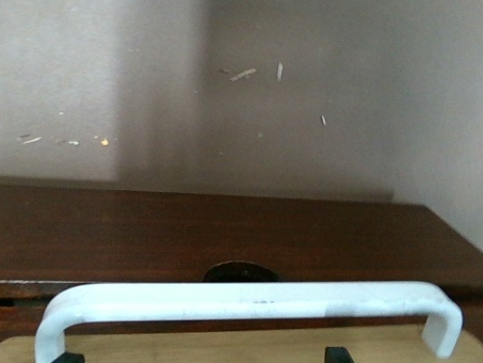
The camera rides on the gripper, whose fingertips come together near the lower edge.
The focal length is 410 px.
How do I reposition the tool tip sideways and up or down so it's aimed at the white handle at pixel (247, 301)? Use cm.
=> right 1.7 / up 2.9
